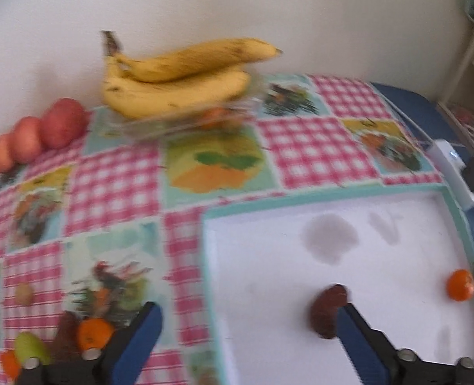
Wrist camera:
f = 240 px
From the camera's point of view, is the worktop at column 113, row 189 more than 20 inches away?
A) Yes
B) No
B) No

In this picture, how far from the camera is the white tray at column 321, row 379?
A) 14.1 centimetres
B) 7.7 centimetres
A) 14.1 centimetres

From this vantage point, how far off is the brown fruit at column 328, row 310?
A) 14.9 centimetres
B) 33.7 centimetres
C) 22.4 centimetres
A) 14.9 centimetres

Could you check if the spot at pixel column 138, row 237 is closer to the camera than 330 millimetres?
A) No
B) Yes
B) Yes

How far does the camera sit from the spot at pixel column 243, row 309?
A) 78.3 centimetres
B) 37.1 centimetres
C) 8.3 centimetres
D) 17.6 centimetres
D) 17.6 centimetres

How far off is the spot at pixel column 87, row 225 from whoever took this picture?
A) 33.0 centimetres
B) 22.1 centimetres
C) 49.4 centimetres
B) 22.1 centimetres

